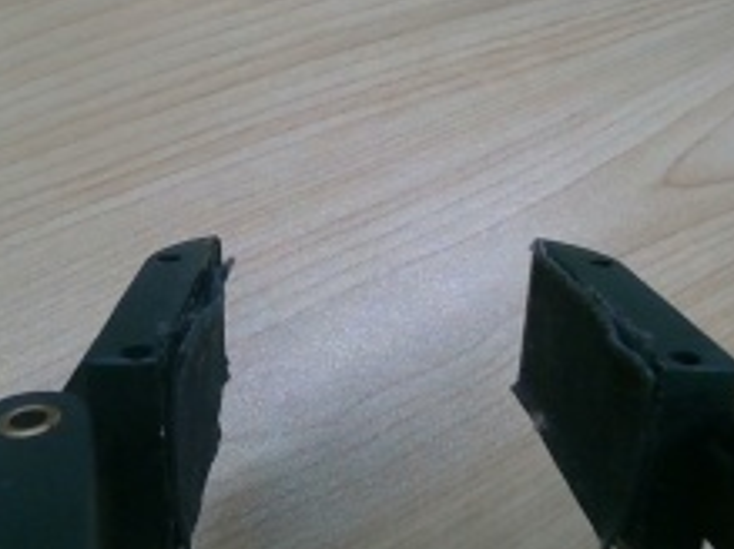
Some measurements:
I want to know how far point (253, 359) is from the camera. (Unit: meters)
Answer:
0.133 m
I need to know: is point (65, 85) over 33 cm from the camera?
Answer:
no
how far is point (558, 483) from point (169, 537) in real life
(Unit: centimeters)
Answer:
7.4 cm
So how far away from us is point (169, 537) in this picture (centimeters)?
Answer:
7.5 cm
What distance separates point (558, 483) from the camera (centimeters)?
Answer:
12.7 cm
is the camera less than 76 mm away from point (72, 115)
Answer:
no
